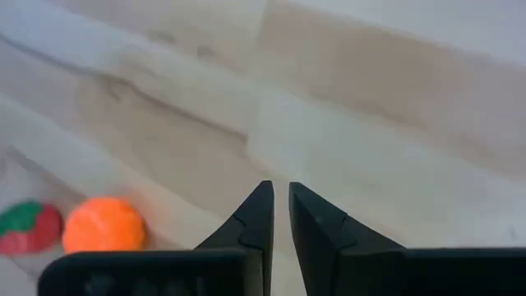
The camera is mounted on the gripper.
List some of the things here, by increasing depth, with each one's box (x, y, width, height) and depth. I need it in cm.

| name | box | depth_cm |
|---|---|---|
| orange toy fruit | [62, 196, 83, 57] | 17.3 |
| red toy strawberry | [0, 201, 62, 54] | 20.6 |

